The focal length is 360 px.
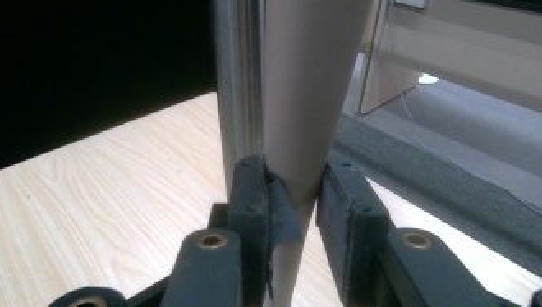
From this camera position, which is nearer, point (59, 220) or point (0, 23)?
point (59, 220)

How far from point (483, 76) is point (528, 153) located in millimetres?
570

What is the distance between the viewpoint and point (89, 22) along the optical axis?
660 mm

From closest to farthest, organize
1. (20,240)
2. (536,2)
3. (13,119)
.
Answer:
(20,240)
(13,119)
(536,2)

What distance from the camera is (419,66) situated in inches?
65.73

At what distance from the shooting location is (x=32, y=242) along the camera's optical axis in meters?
0.43

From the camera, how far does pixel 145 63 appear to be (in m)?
0.76

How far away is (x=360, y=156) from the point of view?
1.73 meters

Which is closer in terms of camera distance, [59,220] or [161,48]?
[59,220]

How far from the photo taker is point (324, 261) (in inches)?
16.62

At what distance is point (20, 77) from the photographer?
0.62 m

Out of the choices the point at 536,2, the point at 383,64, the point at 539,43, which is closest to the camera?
the point at 536,2

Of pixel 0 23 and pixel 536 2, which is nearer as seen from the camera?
pixel 0 23

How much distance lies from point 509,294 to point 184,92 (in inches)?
28.02

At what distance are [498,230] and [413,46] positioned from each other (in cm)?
85.8

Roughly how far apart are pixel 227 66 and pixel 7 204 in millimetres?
504

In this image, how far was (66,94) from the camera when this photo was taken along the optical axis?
67.8 cm

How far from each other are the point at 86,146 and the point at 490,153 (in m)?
1.81

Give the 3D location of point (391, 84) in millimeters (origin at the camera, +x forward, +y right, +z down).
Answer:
(2020, 673, -385)

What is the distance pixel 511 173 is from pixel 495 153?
0.15 m

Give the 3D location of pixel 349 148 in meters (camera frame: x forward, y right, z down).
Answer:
(1.782, 0.384, -0.024)

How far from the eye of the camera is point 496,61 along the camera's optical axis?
4.725ft

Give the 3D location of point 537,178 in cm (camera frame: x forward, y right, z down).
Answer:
(163.0, 119.7, 11.1)
